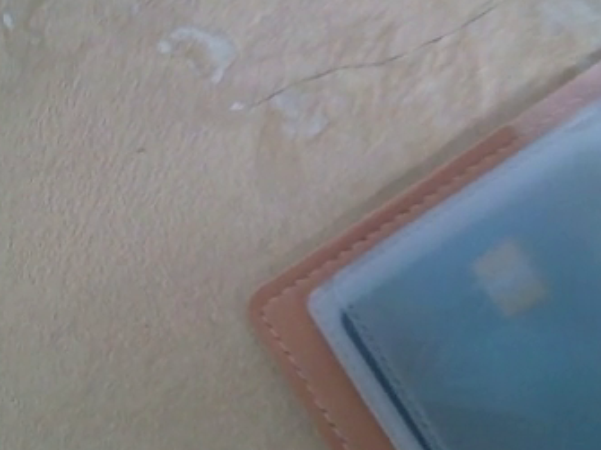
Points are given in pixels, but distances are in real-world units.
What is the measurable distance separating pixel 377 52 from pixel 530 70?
0.03 meters

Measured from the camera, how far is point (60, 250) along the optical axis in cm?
13.7

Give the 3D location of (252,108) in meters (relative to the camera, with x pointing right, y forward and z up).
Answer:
(-0.009, 0.131, 0.022)

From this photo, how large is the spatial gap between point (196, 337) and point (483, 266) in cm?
5.5

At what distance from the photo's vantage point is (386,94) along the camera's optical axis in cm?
12.8

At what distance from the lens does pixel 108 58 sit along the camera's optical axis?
13.4 centimetres

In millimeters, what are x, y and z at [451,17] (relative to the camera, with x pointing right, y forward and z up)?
(28, 126, 38)

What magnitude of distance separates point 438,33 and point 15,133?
0.09 m

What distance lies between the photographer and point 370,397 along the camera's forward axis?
0.13m

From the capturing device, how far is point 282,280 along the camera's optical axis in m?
0.13

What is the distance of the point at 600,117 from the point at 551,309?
0.108ft

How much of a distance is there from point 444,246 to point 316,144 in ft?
0.10

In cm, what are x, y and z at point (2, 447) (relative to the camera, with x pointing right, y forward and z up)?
(-5.9, 14.0, -4.4)

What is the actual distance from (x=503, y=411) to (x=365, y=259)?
1.38 inches

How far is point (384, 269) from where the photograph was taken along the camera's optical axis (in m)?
0.13

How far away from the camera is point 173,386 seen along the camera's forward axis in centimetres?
13.5

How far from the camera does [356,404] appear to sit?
0.13 metres

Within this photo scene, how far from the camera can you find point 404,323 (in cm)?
12.5
